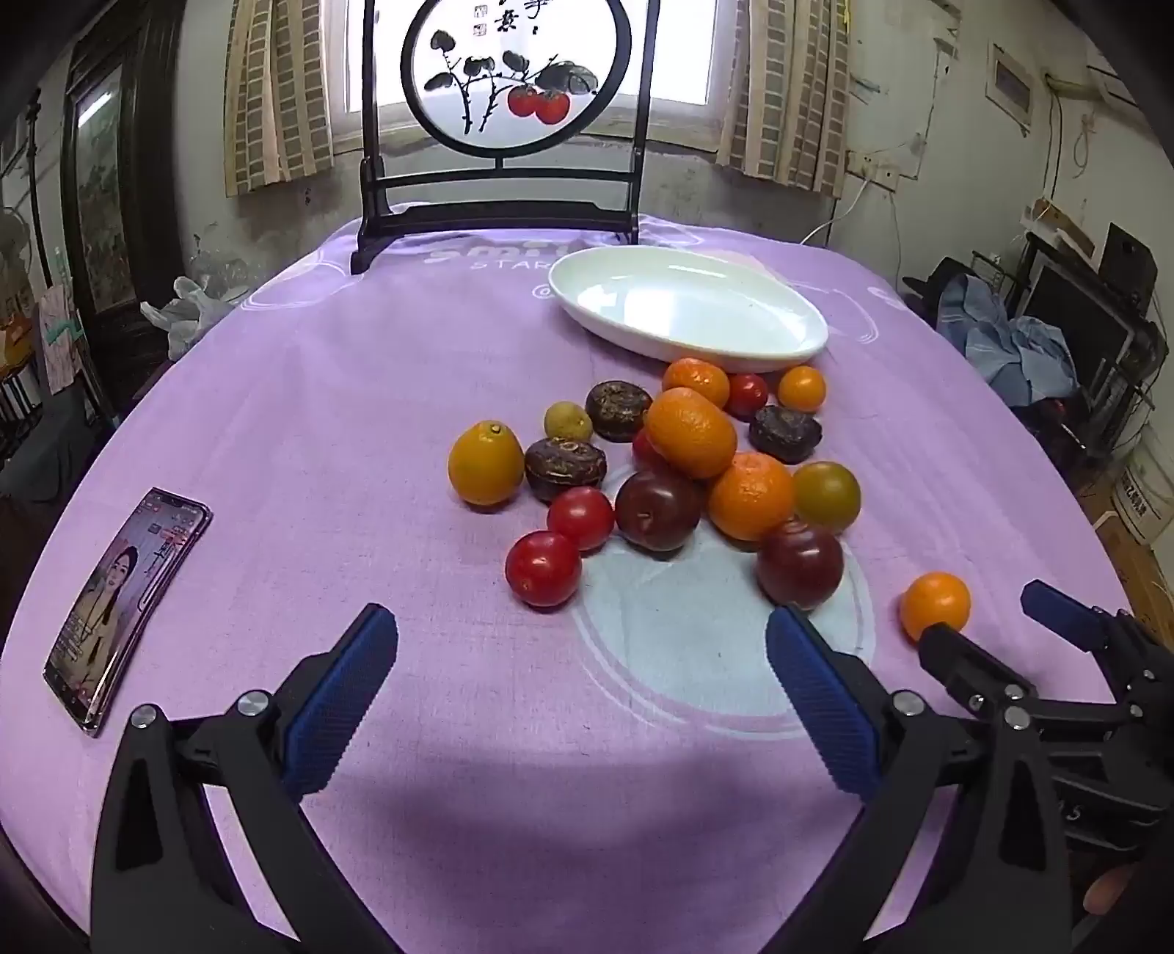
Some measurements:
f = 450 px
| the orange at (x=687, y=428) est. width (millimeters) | 45 |
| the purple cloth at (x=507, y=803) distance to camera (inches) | 5.1 |
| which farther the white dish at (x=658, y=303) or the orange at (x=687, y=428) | white dish |
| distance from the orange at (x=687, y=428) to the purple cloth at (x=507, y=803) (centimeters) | 16.7 |
